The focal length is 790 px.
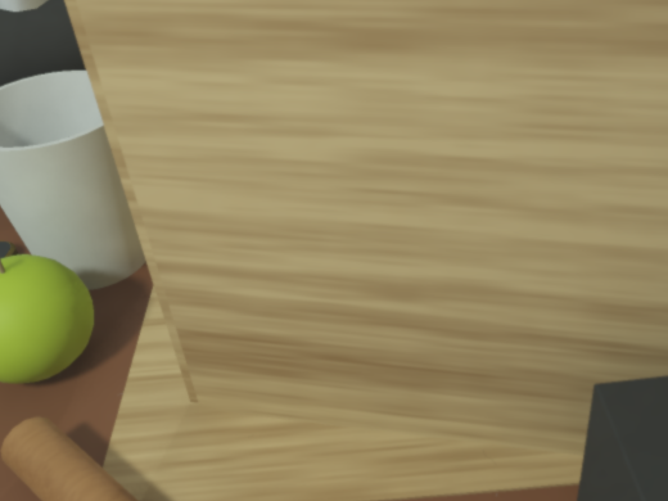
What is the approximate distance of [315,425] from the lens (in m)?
0.37

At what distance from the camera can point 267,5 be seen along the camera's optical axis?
0.24m

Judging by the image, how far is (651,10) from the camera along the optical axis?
215 mm

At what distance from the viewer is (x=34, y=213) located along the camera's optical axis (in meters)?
0.42

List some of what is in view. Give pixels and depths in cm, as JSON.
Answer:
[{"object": "cup", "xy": [54, 177], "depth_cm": 40.8}]

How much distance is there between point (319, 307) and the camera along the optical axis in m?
0.32

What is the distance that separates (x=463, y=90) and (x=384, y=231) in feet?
0.21

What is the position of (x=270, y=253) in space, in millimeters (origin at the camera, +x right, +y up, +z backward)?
(-24, -1, -308)

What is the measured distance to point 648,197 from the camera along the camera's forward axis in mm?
251

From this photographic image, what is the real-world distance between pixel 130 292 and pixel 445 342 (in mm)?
217

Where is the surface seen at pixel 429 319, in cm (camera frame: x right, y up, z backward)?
(3.8, -2.7, -30.9)

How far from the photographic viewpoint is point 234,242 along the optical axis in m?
0.31

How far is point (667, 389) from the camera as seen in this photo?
0.841ft

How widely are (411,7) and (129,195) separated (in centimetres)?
14.0
